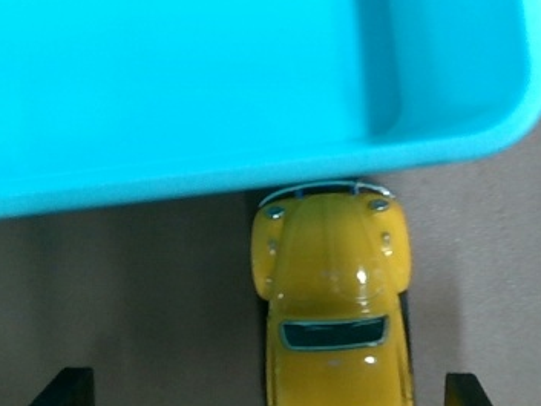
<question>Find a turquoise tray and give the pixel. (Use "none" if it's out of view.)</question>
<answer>(457, 143)</answer>
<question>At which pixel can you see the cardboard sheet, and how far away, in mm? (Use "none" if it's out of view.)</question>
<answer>none</answer>
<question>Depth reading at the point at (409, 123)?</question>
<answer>173 mm.</answer>
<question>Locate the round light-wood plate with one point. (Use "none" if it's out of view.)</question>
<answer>none</answer>
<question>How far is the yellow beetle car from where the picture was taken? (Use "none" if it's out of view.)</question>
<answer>148 mm.</answer>
